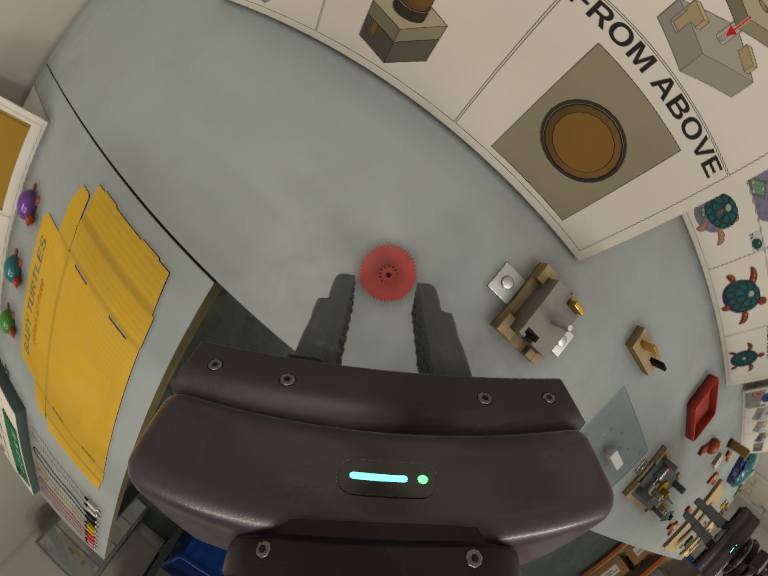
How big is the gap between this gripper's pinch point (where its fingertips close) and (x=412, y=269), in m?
0.04

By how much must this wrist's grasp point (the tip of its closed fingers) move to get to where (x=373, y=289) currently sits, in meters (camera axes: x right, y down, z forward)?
(-0.007, -0.002, 0.036)

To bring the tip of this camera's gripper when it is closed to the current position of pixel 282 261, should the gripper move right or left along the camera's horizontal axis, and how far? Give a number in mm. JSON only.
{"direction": "left", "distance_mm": 72}

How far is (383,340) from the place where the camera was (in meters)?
0.21

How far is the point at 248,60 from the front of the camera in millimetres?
177

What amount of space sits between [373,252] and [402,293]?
0.112 feet

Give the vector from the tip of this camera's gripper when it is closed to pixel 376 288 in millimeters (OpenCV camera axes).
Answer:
(-5, -3, 36)

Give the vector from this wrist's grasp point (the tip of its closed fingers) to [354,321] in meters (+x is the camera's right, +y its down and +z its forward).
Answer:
(-0.021, 0.020, 0.043)

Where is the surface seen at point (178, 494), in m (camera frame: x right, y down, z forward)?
(-0.038, 0.038, 0.036)

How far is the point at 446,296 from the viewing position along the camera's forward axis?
0.675ft

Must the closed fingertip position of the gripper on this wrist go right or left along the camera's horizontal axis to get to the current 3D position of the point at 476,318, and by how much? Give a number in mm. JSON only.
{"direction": "right", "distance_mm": 68}

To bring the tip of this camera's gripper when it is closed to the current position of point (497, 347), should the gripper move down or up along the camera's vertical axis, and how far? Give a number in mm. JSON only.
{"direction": "down", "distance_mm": 42}

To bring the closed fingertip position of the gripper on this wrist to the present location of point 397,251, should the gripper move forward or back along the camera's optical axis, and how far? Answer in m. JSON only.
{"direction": "forward", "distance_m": 0.033}

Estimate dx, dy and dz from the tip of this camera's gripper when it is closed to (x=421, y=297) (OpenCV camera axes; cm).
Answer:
(1.8, 0.1, -1.9)

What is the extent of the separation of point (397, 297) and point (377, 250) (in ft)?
0.11

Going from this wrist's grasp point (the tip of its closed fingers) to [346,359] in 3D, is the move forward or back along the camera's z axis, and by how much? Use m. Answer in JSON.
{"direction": "forward", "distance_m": 0.047}

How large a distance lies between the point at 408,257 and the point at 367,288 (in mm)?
35

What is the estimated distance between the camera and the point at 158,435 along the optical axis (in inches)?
1.73

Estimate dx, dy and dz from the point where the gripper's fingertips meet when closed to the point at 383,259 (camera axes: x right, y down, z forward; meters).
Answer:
(0.000, -0.023, 0.034)

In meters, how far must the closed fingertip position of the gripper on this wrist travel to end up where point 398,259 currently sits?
0.04
